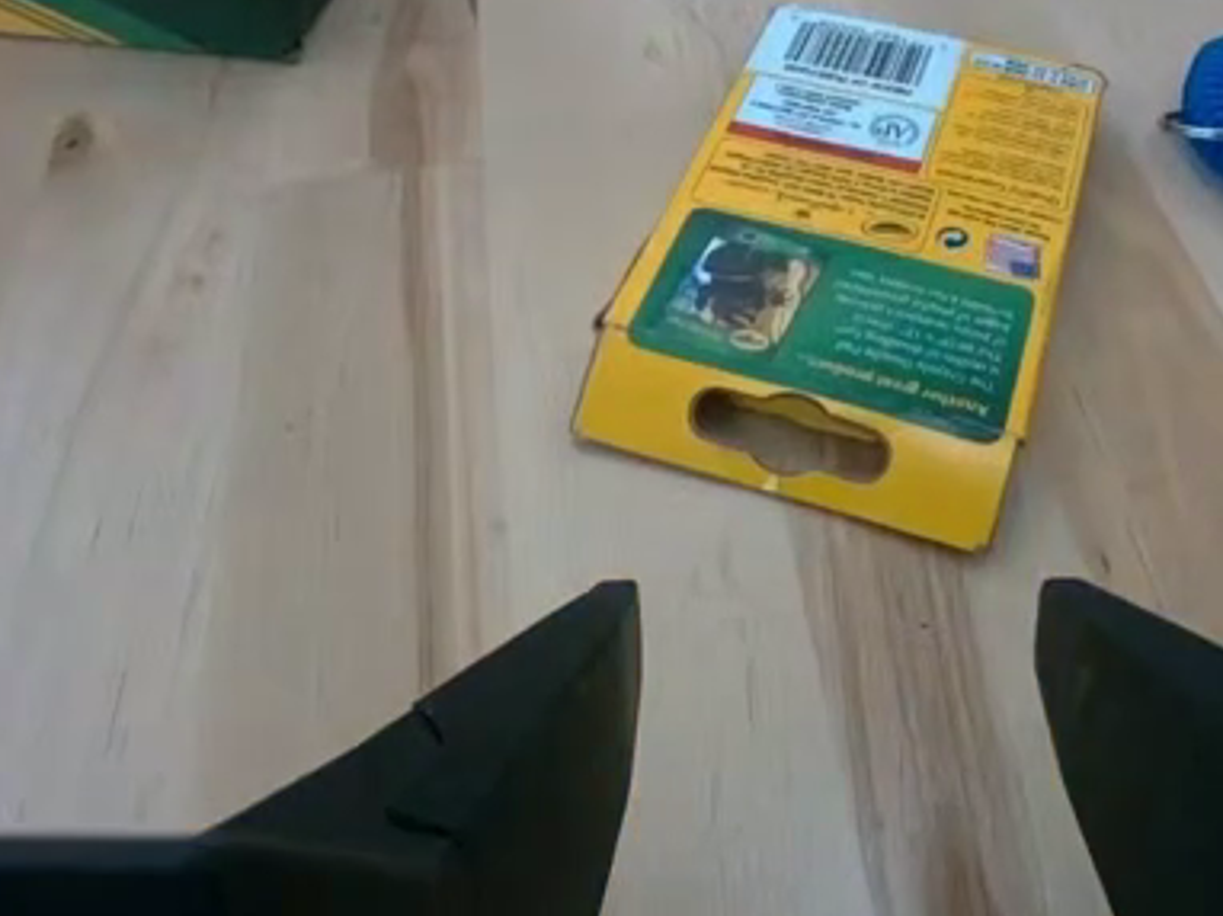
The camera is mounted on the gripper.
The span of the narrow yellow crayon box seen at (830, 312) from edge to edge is 7 cm.
